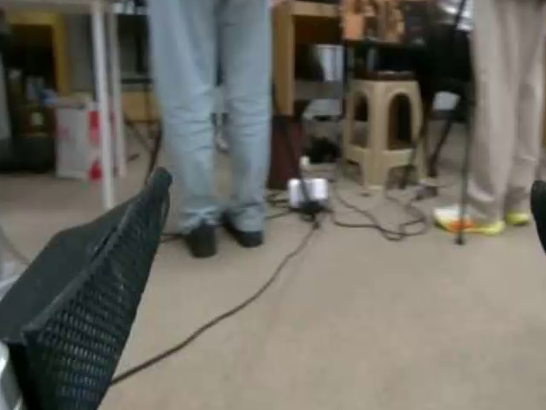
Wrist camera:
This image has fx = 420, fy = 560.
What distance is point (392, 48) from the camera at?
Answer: Estimated at 1929 mm.
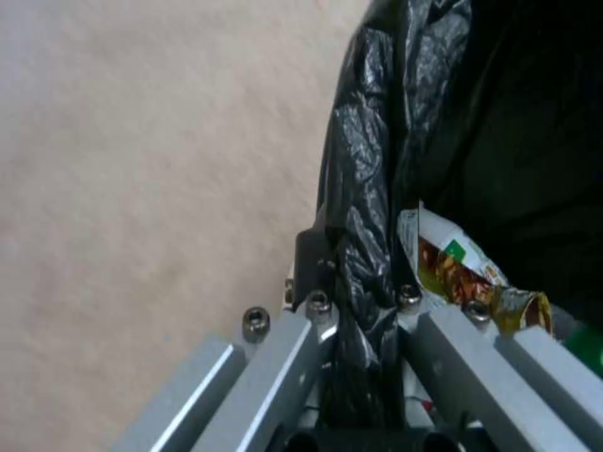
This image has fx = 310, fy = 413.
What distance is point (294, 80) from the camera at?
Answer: Estimated at 538 mm.
